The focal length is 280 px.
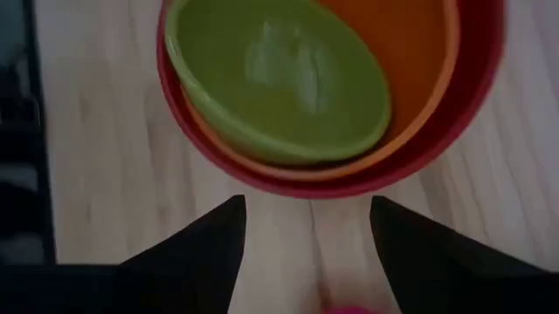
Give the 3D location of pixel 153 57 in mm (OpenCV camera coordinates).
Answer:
(-161, -128, 354)

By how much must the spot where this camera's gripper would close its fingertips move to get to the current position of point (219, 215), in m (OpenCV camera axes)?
(-0.029, -0.001, -0.023)

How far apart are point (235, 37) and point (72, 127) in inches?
10.85

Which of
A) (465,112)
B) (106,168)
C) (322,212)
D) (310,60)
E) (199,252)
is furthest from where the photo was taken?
(106,168)

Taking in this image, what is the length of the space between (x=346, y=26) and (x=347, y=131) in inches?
4.59

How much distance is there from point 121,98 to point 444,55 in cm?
35.7

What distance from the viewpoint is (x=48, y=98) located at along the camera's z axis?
378 mm

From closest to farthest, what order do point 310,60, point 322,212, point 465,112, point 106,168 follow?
point 465,112 < point 310,60 < point 322,212 < point 106,168

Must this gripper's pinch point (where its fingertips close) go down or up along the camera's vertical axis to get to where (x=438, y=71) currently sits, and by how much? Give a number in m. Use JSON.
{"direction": "up", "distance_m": 0.081}

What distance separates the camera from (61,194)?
0.366 meters

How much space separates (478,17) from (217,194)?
11.37 inches

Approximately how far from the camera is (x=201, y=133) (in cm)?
21.0

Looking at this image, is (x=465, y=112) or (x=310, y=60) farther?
(x=310, y=60)

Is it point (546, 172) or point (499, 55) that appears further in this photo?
point (546, 172)

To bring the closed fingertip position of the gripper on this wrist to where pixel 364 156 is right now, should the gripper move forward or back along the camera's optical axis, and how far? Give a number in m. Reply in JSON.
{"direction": "forward", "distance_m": 0.095}

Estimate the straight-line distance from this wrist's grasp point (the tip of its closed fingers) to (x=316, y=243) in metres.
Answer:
0.209

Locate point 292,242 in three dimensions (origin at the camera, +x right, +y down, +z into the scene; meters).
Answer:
(0.012, 0.091, 0.308)

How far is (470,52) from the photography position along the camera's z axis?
8.02 inches

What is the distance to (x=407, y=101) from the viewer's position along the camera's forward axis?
0.218 m

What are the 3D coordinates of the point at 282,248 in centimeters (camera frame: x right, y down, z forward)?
(0.1, 9.8, 31.0)

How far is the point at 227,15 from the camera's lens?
23.2cm

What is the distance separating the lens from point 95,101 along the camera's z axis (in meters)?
0.365

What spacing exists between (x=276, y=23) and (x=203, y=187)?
19.5 centimetres

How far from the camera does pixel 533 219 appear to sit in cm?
26.8

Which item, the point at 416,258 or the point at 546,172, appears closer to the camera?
the point at 416,258

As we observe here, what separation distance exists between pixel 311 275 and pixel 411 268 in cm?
24.3

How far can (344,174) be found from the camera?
20.1 centimetres
